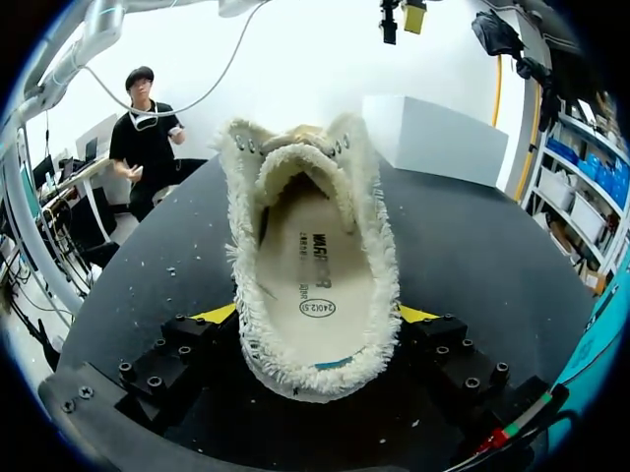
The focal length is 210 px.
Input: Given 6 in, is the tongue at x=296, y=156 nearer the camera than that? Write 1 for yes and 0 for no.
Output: 1
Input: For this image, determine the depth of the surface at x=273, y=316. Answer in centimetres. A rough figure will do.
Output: 9 cm
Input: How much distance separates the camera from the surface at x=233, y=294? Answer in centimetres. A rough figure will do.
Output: 13 cm
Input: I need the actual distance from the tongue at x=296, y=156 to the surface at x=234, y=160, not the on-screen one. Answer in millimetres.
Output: 34 mm
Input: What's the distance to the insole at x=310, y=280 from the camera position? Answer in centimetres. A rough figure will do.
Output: 11 cm
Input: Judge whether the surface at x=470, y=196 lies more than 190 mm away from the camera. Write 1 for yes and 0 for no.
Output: 1
